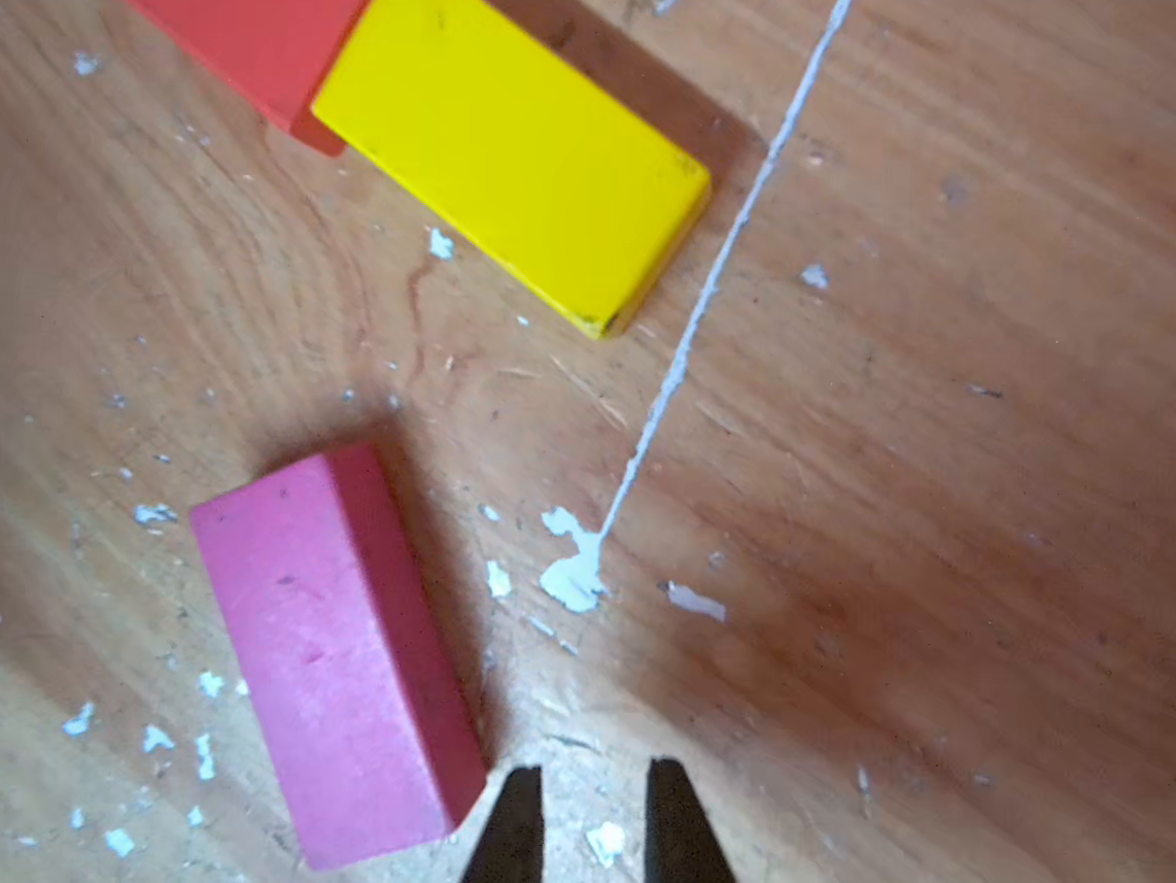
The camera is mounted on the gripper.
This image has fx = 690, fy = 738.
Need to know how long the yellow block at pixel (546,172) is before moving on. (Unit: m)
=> approx. 0.061 m
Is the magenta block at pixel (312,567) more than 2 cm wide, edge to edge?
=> yep
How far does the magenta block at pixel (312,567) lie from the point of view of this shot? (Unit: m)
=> approx. 0.113 m
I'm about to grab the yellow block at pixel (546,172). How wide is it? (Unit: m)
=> approx. 0.028 m
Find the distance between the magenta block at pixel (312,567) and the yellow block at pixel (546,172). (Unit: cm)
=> approx. 6.9 cm
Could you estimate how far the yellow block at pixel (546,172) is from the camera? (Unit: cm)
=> approx. 10.4 cm
